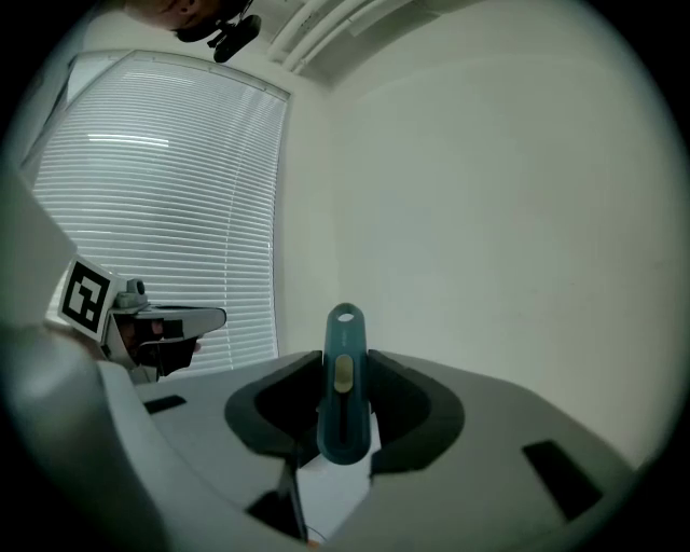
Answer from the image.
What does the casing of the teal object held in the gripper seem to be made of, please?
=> Plastic, it seems
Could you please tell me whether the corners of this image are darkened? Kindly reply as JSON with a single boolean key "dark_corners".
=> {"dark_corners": true}
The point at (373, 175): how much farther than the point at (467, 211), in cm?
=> 22
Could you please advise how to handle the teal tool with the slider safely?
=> Keep any blade retracted and hold it by the casing
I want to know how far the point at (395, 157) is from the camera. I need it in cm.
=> 50
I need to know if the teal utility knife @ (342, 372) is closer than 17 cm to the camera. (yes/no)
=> Yes.
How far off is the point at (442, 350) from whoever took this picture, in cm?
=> 40
